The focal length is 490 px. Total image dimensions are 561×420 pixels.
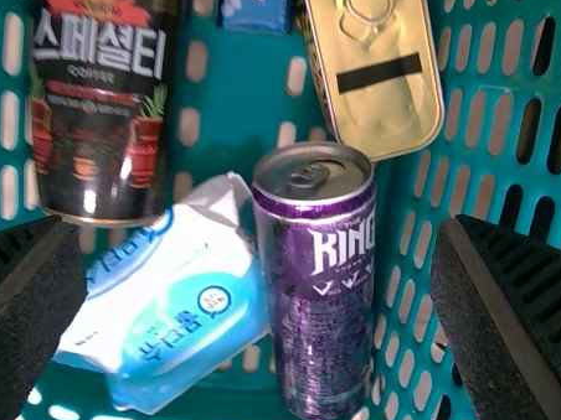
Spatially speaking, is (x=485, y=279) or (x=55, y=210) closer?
(x=485, y=279)

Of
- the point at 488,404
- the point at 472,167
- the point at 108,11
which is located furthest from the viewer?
the point at 472,167

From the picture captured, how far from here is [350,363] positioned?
250 millimetres

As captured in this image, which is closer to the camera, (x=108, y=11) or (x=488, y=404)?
(x=488, y=404)

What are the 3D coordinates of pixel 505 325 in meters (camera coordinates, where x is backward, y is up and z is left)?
(-0.081, -0.019, -0.038)

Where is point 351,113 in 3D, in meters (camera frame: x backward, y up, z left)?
(-0.233, 0.047, -0.035)

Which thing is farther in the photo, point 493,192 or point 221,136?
point 221,136

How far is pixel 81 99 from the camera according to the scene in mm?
202

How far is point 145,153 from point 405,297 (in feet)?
0.504

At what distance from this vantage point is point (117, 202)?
0.223m

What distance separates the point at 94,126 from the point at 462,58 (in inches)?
6.77

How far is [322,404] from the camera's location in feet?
0.868

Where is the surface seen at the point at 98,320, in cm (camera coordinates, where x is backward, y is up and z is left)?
(-24.8, -5.5, 9.1)

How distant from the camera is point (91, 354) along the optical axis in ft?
0.835

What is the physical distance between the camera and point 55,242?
0.105 metres

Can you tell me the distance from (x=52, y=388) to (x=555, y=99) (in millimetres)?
303

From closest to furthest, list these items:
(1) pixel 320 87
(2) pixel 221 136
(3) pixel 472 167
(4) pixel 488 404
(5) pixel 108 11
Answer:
(4) pixel 488 404
(5) pixel 108 11
(3) pixel 472 167
(1) pixel 320 87
(2) pixel 221 136

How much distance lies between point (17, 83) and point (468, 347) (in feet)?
0.706

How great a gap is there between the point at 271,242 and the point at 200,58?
11.8 centimetres

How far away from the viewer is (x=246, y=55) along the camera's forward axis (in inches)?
10.47

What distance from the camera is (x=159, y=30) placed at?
0.662 feet

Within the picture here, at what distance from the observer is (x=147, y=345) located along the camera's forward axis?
0.264 m

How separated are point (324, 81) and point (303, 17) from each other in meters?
0.035
